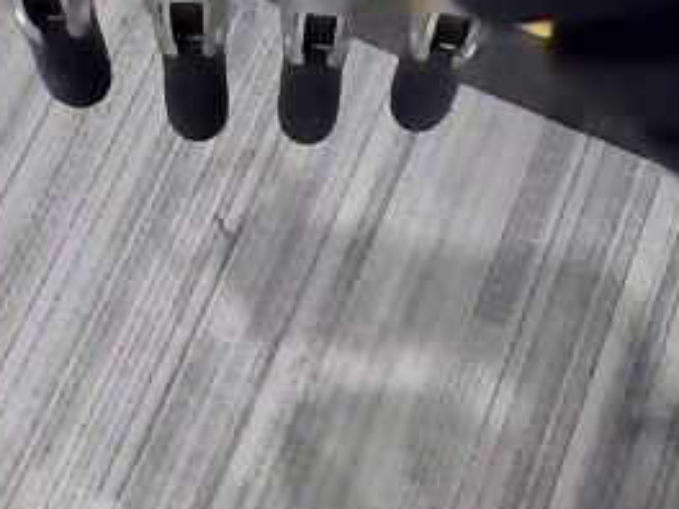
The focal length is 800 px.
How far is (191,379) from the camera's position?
60.6 cm

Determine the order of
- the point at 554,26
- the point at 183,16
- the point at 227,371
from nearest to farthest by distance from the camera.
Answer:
1. the point at 554,26
2. the point at 183,16
3. the point at 227,371

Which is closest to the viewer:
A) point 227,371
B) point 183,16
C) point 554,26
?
point 554,26

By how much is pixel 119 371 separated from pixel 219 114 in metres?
0.450

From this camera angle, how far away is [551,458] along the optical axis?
0.623 meters

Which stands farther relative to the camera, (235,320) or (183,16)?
(235,320)

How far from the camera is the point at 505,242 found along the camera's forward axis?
2.153ft

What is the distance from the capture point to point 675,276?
665 mm

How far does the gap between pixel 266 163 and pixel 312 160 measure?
38mm

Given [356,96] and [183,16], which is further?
[356,96]

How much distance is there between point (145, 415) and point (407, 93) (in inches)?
19.32

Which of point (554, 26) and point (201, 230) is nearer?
point (554, 26)

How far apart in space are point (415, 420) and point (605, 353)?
0.159m

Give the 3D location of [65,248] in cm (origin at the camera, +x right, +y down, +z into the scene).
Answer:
(-21.7, -0.5, 61.5)

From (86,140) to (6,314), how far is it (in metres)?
0.153

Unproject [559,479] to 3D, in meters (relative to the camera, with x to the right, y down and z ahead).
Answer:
(0.163, 0.171, 0.620)

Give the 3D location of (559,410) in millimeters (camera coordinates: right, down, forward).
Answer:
(165, 120, 631)

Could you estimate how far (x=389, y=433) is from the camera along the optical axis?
61.4 cm

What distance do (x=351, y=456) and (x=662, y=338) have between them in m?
0.261

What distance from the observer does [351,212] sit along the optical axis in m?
0.648

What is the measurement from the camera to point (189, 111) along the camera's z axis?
7.30 inches

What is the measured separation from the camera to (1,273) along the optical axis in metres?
0.605

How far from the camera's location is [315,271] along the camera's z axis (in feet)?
2.081
